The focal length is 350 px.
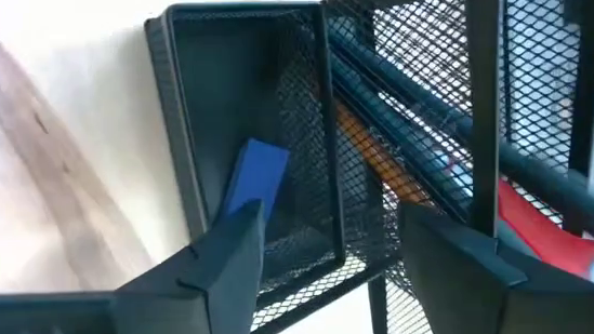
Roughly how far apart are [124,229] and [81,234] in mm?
14

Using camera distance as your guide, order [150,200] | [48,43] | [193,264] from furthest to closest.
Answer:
[150,200], [48,43], [193,264]

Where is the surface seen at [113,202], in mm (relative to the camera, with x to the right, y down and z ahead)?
(-70, 13, 136)

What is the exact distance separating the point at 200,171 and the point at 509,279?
116 mm

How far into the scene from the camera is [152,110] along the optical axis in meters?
0.137

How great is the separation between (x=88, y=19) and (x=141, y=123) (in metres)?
0.039

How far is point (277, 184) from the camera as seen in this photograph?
16.2 centimetres

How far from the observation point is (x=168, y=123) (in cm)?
13.9

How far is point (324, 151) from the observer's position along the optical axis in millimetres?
160

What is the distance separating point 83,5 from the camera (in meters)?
0.120

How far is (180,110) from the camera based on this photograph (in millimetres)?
129

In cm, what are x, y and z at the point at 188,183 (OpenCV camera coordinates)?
(-4.3, 0.6, 14.3)

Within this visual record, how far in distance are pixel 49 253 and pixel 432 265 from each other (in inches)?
5.06

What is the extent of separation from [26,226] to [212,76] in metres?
0.084

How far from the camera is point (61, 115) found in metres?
0.123

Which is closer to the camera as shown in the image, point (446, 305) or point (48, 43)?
point (446, 305)

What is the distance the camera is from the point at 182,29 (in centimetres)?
13.3

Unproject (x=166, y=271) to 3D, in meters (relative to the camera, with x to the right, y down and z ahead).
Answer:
(-0.023, 0.019, 0.064)

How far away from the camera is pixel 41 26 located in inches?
4.55

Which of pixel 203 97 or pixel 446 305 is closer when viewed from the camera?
pixel 446 305

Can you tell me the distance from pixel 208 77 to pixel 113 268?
0.084 m

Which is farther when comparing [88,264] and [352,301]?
[352,301]

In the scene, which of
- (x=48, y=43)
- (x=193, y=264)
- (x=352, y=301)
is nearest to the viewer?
(x=193, y=264)
